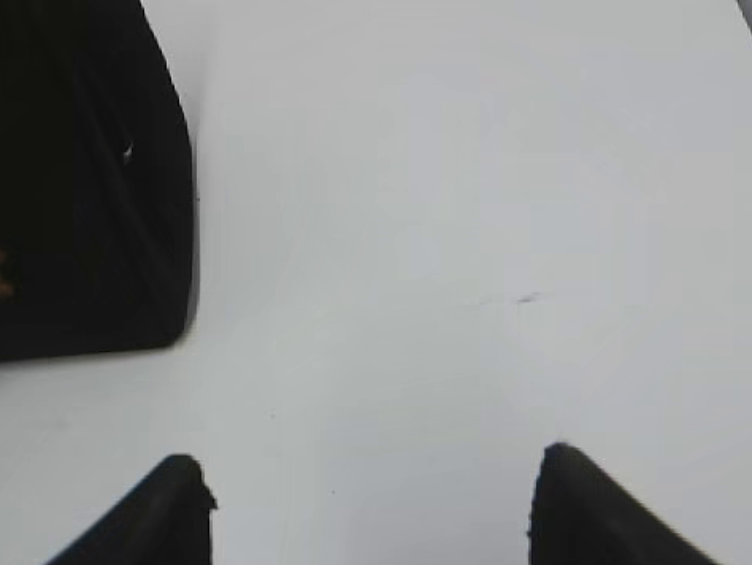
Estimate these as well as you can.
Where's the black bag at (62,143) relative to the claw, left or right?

Left

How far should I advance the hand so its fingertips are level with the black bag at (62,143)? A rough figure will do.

About 20 cm

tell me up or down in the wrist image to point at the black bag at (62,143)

Up

